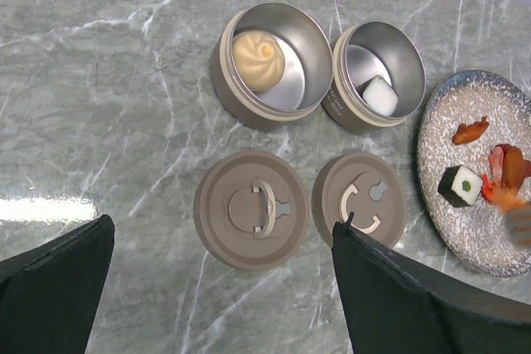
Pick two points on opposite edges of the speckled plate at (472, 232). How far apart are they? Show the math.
True size ≈ 26.7 cm
Opposite edges: (484, 71), (484, 271)
Size in pixels = 271 - 71 = 200 px
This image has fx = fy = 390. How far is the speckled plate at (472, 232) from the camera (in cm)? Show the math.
Distance = focal length · true size / size in pixels = 390 · 26.7 / 200 = 52.1 cm
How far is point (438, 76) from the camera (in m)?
0.511
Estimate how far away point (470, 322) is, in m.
0.061
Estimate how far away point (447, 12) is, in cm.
53.6
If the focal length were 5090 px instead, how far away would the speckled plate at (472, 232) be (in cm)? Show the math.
Distance = focal length · true size / size in pixels = 5090 · 26.7 / 200 = 679.5 cm
